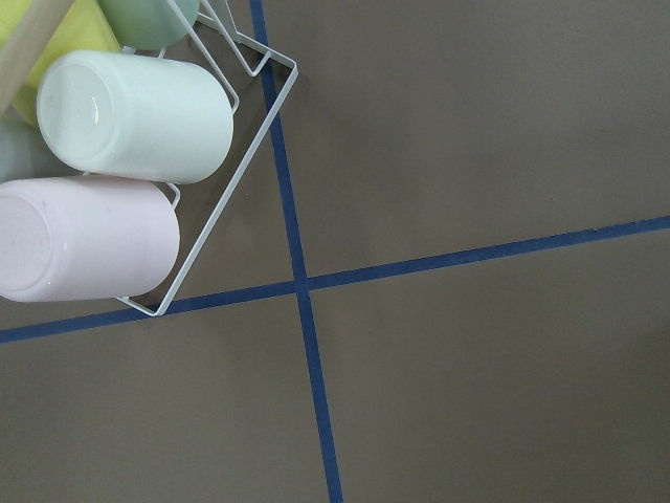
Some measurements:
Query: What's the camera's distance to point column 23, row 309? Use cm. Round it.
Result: Roughly 38 centimetres.
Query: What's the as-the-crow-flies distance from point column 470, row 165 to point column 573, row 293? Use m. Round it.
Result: Roughly 0.13 metres.
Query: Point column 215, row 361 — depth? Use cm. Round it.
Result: Roughly 37 centimetres.
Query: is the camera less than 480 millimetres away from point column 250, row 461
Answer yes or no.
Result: Yes.
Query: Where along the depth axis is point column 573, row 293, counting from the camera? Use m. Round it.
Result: Roughly 0.37 metres.
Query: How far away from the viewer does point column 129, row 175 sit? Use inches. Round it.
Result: Roughly 10 inches.
